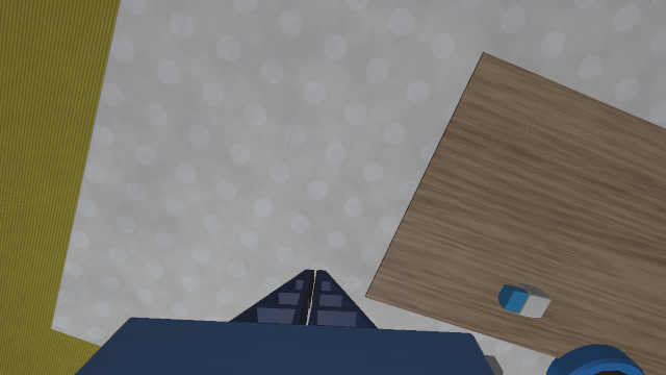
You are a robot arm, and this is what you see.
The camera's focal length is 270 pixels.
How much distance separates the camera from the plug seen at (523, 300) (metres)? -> ~0.265 metres
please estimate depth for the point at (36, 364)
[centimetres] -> ~133.9 centimetres
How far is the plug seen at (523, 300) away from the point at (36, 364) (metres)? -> ~2.098 metres
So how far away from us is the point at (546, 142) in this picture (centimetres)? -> ~23.5 centimetres
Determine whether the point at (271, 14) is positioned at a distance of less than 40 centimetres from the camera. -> yes
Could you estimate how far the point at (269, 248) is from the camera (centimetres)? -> ~27.3 centimetres
